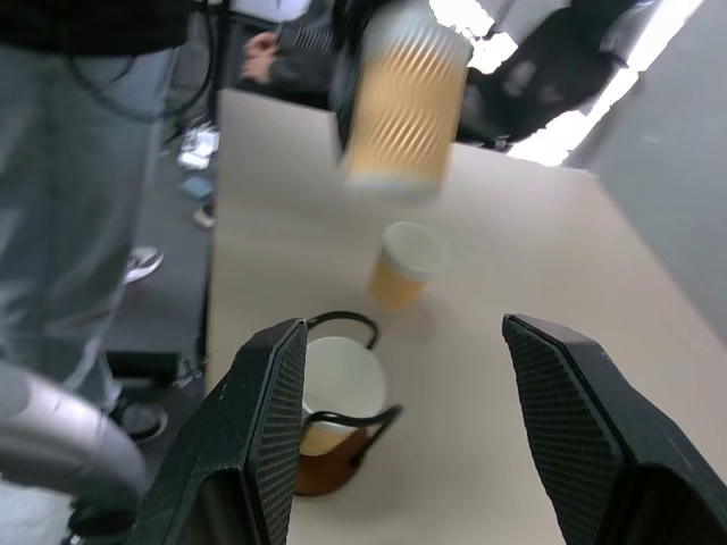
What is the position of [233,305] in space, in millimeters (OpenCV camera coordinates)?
(-128, 32, 458)

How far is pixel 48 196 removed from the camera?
1.931 feet

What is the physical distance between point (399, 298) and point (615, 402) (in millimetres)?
431

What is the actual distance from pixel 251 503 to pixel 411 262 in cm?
42.0

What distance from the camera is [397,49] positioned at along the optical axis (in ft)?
0.679

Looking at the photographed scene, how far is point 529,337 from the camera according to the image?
9.1 centimetres

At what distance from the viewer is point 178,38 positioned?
0.519 meters

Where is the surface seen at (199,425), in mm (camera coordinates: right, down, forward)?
(-24, 23, 68)

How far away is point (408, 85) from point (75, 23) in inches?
16.58

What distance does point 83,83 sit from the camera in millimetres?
491

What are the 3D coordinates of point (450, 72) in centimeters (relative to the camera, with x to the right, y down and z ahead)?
(4.3, -9.6, 21.3)

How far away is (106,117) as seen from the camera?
53.8 cm

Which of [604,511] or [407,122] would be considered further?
[407,122]

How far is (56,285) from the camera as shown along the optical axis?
27.29 inches

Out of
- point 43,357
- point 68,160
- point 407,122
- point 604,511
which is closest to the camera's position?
point 604,511

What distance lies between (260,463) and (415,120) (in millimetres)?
182

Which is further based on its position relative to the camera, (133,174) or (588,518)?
(133,174)

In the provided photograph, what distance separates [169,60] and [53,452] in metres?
0.470

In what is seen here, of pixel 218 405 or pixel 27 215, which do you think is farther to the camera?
pixel 27 215

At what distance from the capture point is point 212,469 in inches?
2.37

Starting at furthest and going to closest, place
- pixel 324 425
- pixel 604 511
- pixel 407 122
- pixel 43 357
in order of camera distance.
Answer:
pixel 43 357
pixel 324 425
pixel 407 122
pixel 604 511

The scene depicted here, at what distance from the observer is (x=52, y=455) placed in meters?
0.459
